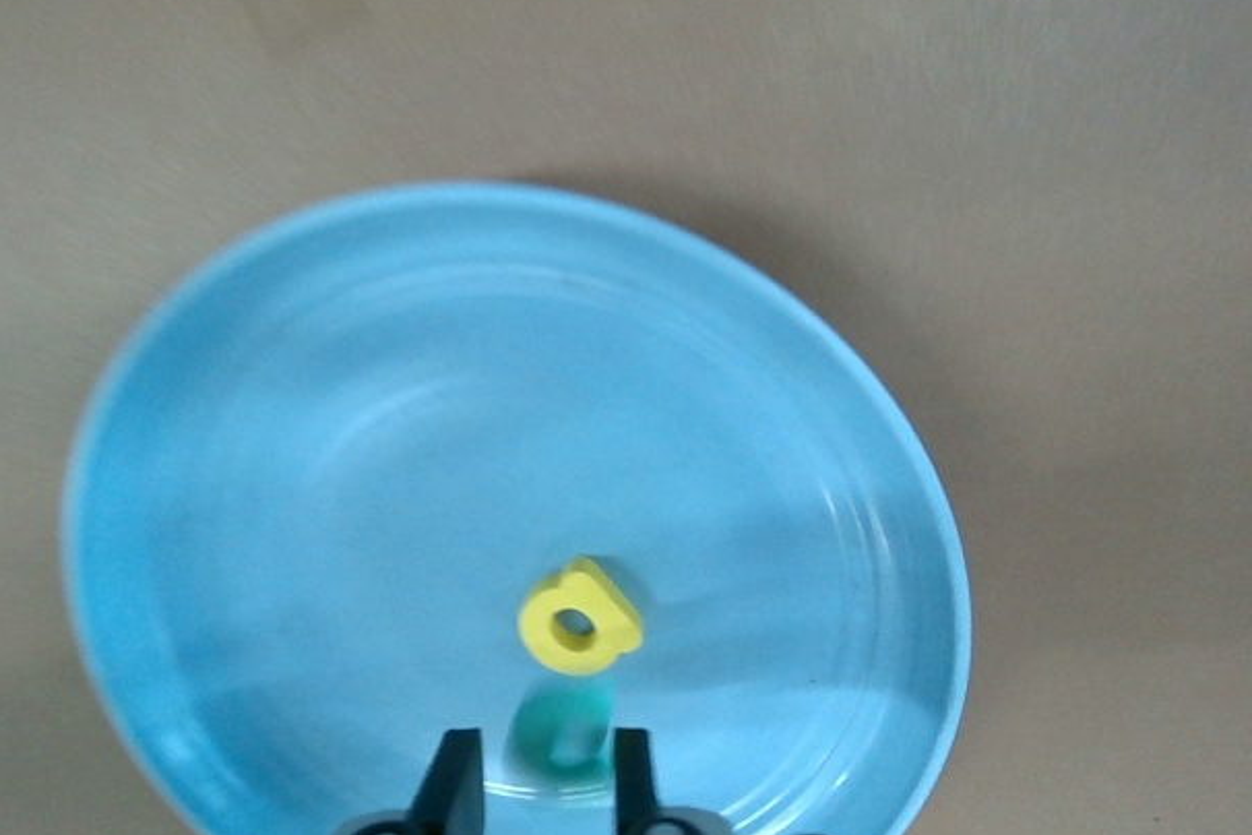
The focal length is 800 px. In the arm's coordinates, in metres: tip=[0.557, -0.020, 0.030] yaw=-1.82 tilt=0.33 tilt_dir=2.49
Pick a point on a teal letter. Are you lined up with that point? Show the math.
Teal letter: at (560, 732)
Going straight down, the gripper lands at: (574, 672)
Error right in the picture ~ -0.004 m
Error up in the picture ~ -0.018 m
Picture right, in the arm's axes = (cos(yaw), sin(yaw)) = (cos(-1.82), sin(-1.82)) = (-0.247, -0.969)
Picture up, in the arm's axes = (-sin(yaw), cos(yaw)) = (0.969, -0.247)
Move = error right * picture right + error up * picture up = -0.004 * (-0.247, -0.969) + (-0.018) * (0.969, -0.247) = (-0.016, 0.008) m
New position = tip + move = (0.557, -0.020) + (-0.016, 0.008) = (0.541, -0.012) m
Length of the move = sqrt((-0.016)**2 + 0.008**2) = 0.018 m
Lined up (within 0.02 m)? 0.018 < 0.02, so yes
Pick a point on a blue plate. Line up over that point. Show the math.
Blue plate: at (242, 488)
Going straight down, the gripper lands at: (574, 672)
Error right in the picture ~ -0.076 m
Error up in the picture ~ 0.047 m
Picture right, in the arm's axes = (cos(yaw), sin(yaw)) = (cos(-1.82), sin(-1.82)) = (-0.247, -0.969)
Picture up, in the arm's axes = (-sin(yaw), cos(yaw)) = (0.969, -0.247)
Move = error right * picture right + error up * picture up = -0.076 * (-0.247, -0.969) + 0.047 * (0.969, -0.247) = (0.064, 0.062) m
New position = tip + move = (0.557, -0.020) + (0.064, 0.062) = (0.621, 0.042) m
Length of the move = sqrt(0.064**2 + 0.062**2) = 0.089 m
Lined up before the move (within 0.02 m)? 0.089 >= 0.02, so no
